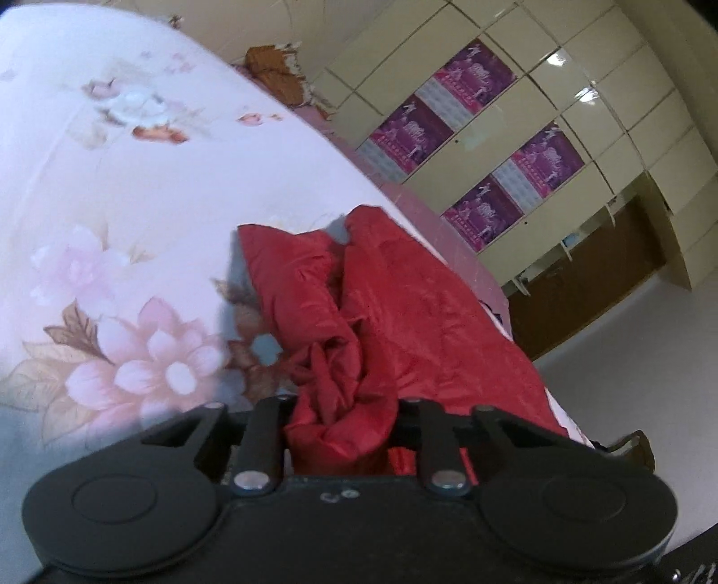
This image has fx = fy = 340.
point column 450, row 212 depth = 84 inches
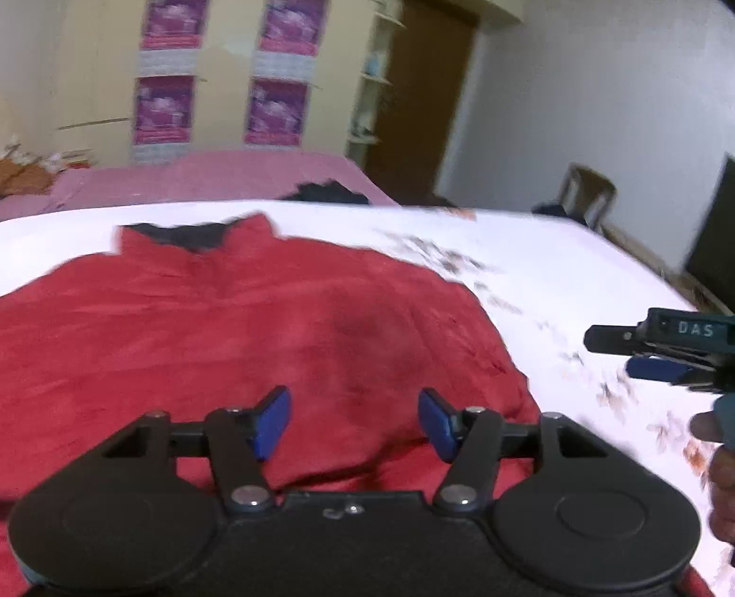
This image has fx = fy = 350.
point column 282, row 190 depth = 48 inches
